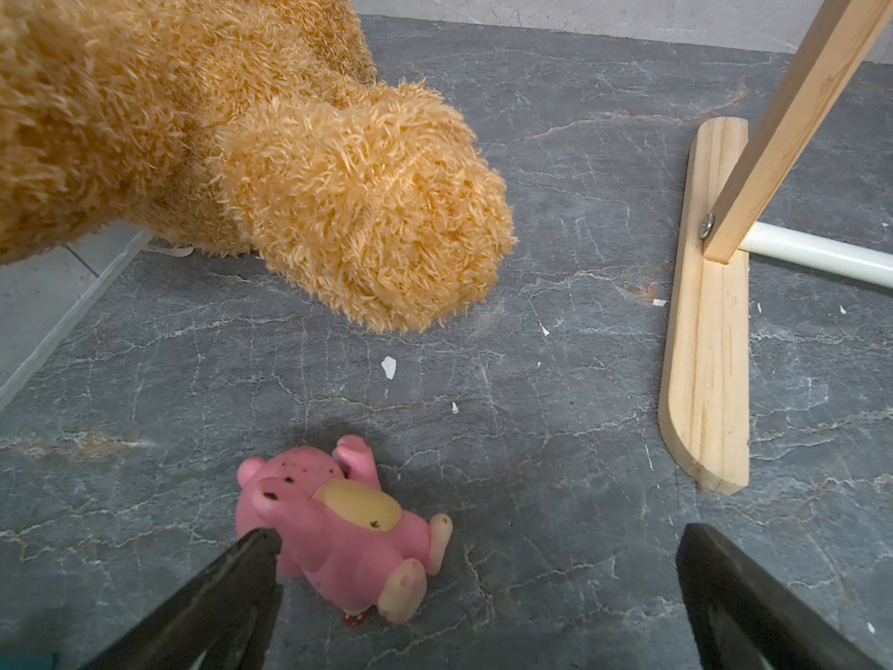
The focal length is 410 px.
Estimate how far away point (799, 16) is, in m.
0.335
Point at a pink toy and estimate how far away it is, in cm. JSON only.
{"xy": [365, 550], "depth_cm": 11.3}
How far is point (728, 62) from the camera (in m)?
0.330
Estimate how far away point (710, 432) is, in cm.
15.2
